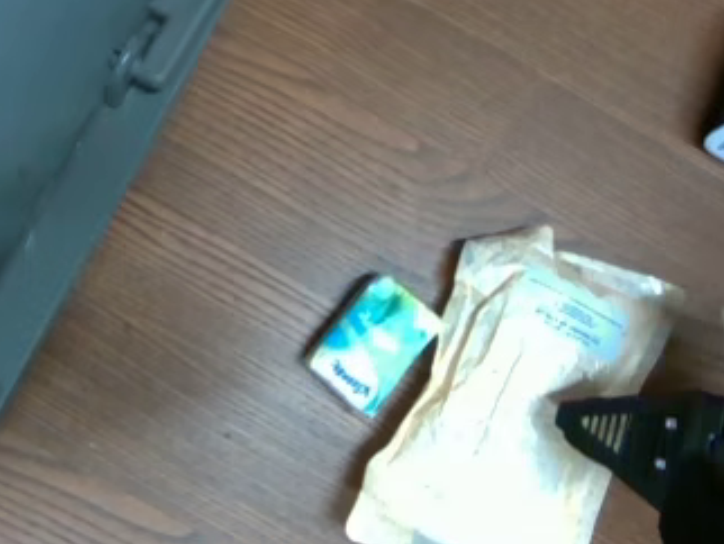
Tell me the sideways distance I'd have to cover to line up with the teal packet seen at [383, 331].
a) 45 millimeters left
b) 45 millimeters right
b

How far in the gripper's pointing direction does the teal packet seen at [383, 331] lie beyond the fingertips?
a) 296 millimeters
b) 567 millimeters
a

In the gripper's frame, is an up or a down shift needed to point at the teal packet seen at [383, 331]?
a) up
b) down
b

